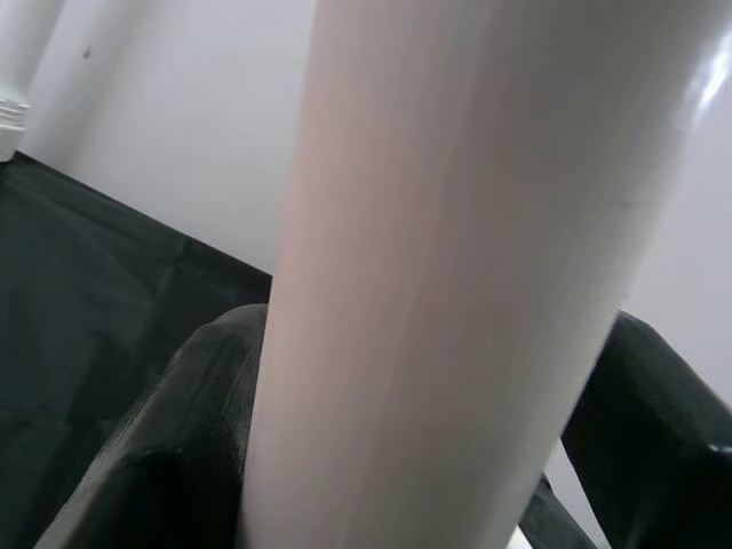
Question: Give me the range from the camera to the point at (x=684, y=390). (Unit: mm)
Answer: About 61 mm.

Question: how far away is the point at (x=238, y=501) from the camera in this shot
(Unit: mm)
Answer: About 61 mm.

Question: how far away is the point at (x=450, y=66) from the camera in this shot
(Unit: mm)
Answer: About 46 mm.

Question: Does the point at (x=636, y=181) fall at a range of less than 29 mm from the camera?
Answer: No.

